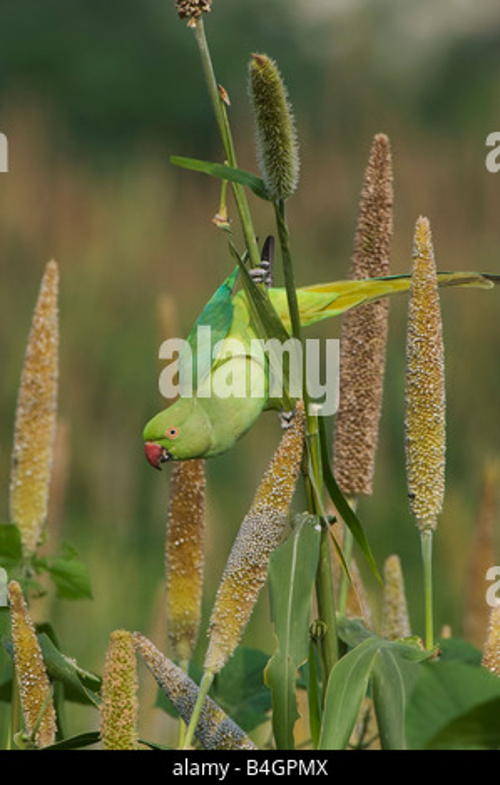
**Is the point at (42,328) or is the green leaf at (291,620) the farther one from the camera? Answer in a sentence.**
Ranking the point at (42,328) and the green leaf at (291,620) by depth, the farther comes out as the point at (42,328).

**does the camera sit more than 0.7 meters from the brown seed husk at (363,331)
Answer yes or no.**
yes

